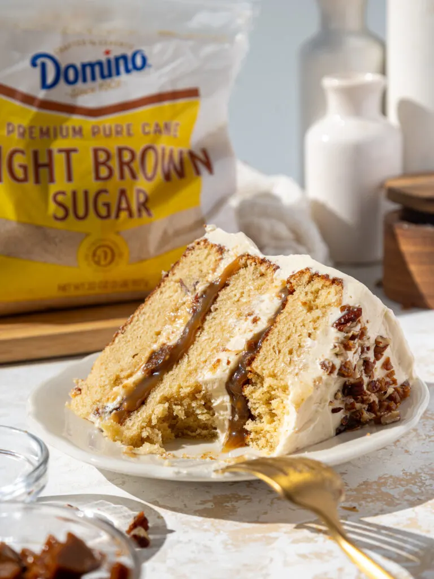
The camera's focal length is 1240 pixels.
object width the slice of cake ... 8.3 centimetres.
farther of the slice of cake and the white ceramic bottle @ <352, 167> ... The white ceramic bottle.
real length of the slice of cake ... 12.7 centimetres.
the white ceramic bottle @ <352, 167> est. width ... 5.6 centimetres.
